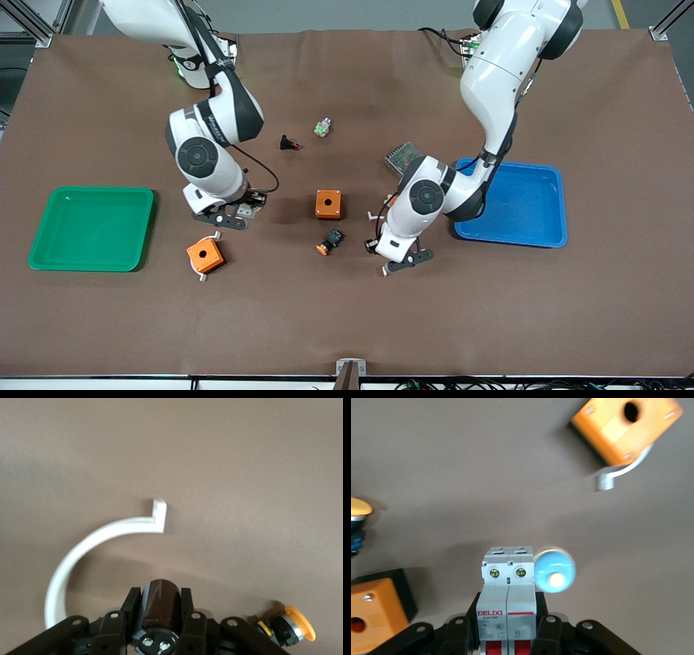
Prompt: Give me the depth of pixel (533, 570). Give it in cm.
Response: 14.1 cm

Prompt: Less than 8 cm between the lens and the breaker at (507, 596)?
Response: No

Prompt: Measure the straight-line distance from the blue dome at (554, 570) to the breaker at (507, 596). Give it in cm.
Response: 14.9 cm

